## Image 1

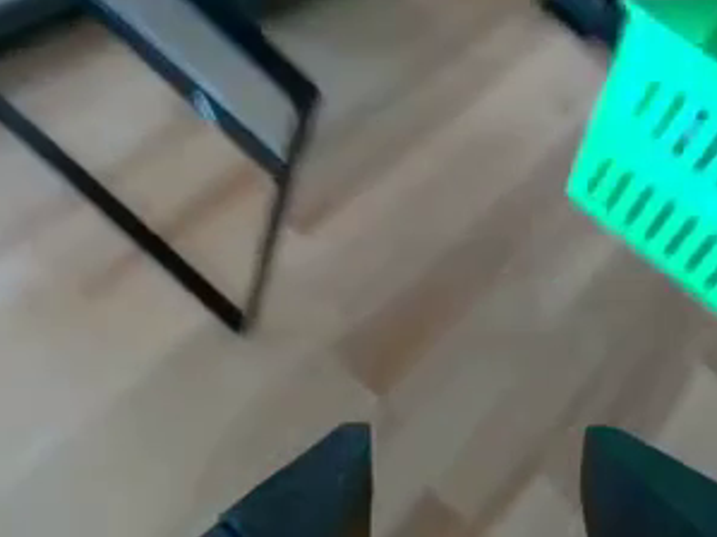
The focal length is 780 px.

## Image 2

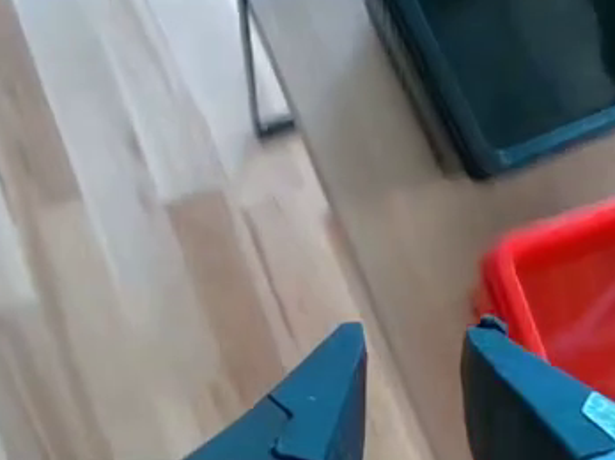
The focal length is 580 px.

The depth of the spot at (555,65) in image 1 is 0.586 m.
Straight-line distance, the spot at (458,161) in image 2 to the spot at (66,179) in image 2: 0.282 m.
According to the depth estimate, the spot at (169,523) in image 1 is 0.334 m from the camera.
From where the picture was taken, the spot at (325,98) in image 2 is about 0.249 m away.
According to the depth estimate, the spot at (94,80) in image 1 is 0.452 m from the camera.
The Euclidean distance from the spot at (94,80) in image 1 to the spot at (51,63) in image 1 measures 0.024 m.
